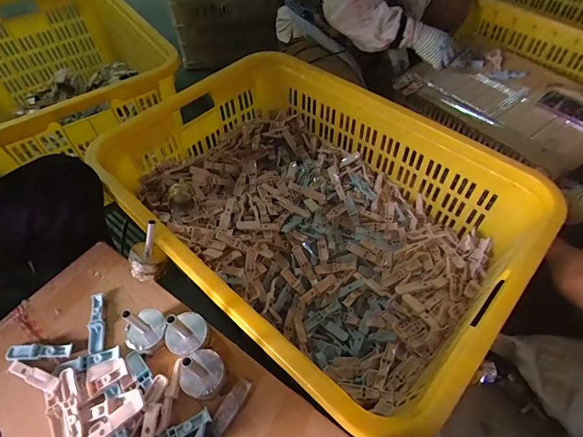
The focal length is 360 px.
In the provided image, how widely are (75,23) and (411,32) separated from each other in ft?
4.105

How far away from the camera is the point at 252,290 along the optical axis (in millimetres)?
729

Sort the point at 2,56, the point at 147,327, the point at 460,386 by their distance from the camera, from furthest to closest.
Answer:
the point at 2,56, the point at 147,327, the point at 460,386

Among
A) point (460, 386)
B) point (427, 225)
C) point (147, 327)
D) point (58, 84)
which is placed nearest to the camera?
point (460, 386)

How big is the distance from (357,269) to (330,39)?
818 mm

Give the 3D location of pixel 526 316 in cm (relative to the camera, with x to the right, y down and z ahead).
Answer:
(64.1, 26.8, 98.9)

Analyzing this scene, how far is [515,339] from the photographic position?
82.8 centimetres

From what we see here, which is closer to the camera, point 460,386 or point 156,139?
point 460,386

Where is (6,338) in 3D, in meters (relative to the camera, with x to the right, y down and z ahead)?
(-0.435, 0.184, 0.555)

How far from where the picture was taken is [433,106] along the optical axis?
1.251 meters

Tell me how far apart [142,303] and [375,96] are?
2.343 ft

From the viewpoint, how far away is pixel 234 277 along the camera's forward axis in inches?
28.36

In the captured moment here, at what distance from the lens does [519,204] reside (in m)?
0.921

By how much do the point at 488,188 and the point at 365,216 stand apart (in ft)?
0.971

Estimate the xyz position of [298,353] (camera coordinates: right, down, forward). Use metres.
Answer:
(0.009, 0.182, 0.489)

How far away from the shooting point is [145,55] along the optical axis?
57.24 inches

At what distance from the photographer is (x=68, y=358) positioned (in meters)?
0.534

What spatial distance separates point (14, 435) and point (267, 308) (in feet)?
1.366

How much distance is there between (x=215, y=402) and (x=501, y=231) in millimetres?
896

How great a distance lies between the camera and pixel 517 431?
2.778 feet

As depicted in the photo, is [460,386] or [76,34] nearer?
[460,386]

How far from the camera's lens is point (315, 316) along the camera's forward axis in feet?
2.592

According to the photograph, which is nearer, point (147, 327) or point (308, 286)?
point (147, 327)
